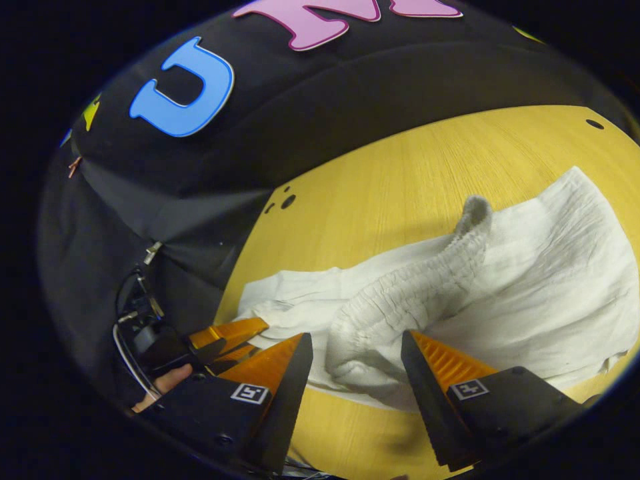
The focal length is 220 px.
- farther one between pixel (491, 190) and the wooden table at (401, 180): the wooden table at (401, 180)
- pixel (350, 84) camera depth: 36.4 centimeters
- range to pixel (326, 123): 50.4 centimeters
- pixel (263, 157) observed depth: 65.3 centimeters
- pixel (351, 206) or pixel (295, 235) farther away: pixel (295, 235)
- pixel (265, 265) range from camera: 51.1 centimeters
